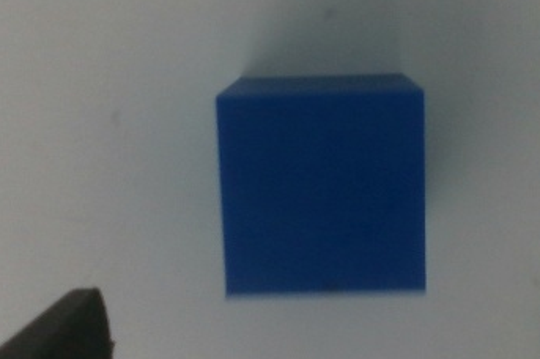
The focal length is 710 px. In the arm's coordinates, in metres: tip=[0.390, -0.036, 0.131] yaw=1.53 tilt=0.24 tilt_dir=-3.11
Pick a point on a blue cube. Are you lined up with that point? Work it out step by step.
Blue cube: at (323, 185)
Spot straight below the gripper: (337, 243)
Offset right in the image ≈ -0.004 m
Offset up in the image ≈ 0.015 m
Image right, in the arm's axes = (cos(yaw), sin(yaw)) = (cos(1.53), sin(1.53)) = (0.041, 0.999)
Image up, in the arm's axes = (-sin(yaw), cos(yaw)) = (-0.999, 0.041)
Move = offset right × image right + offset up × image up = -0.004 × (0.041, 0.999) + 0.015 × (-0.999, 0.041) = (-0.015, -0.003) m
Target = tip + move = (0.390, -0.036) + (-0.015, -0.003) = (0.375, -0.039) m
Length of the move = √((-0.015)² + (-0.003)²) = 0.015 m
Lined up (within 0.02 m)? 0.015 < 0.02, so yes
